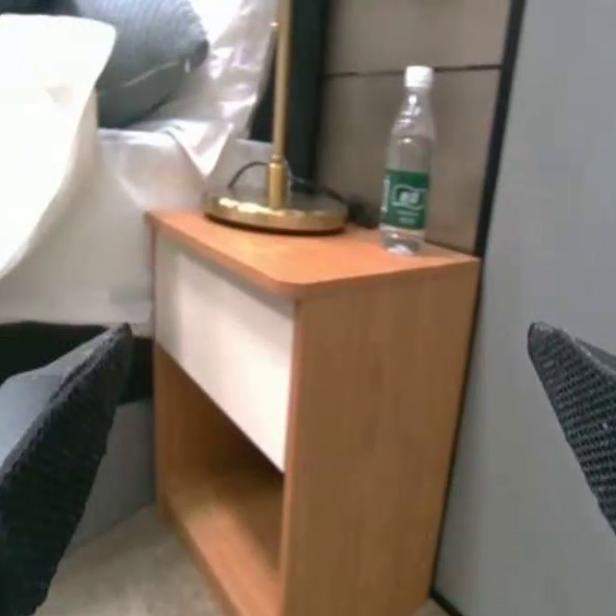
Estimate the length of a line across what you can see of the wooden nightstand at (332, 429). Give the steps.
True size ≈ 52.0 cm
Opposite edges: (154, 411), (454, 442)
Size in pixels = √((454 − 154)² + (442 − 411)²) = 302 px
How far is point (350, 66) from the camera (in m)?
0.781
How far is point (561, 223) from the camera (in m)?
0.545
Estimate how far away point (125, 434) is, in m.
0.843
